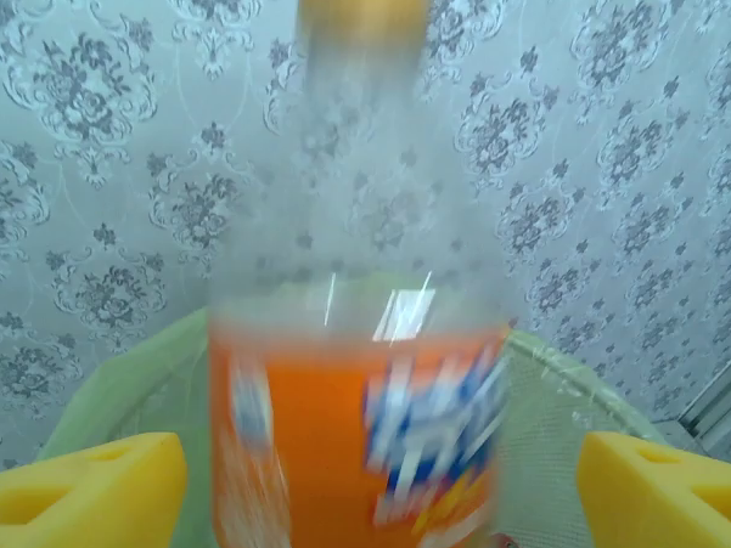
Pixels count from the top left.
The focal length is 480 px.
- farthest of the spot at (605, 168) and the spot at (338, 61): the spot at (605, 168)
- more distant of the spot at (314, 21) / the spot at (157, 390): the spot at (314, 21)
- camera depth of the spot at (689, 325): 20 inches
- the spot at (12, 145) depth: 9 inches
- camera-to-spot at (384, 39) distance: 10 inches
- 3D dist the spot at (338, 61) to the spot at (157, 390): 7 inches
